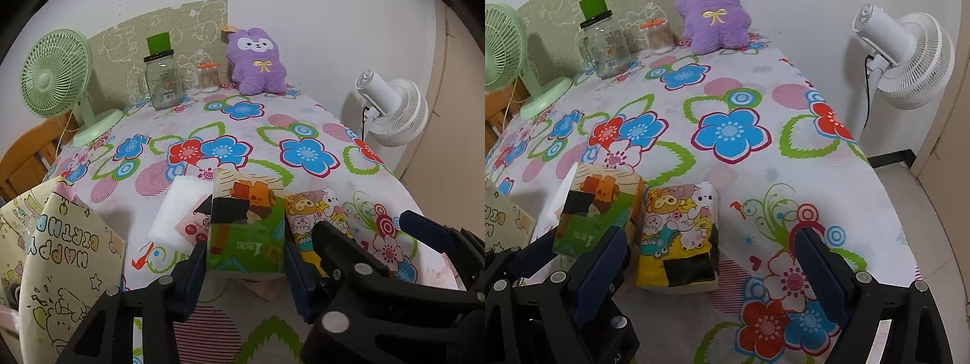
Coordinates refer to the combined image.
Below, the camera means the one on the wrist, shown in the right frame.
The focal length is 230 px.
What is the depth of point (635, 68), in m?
0.42
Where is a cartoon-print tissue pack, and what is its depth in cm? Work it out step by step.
Pixel: (680, 235)
Opposite edges: (640, 237), (717, 237)
Size in the image = 717 - 640 = 77 px
Physical size ≈ 5.0 cm
Depth = focal length * physical size / size in the image = 230 * 5.0 / 77 = 14.9 cm
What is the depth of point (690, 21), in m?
0.38
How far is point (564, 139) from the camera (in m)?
0.30
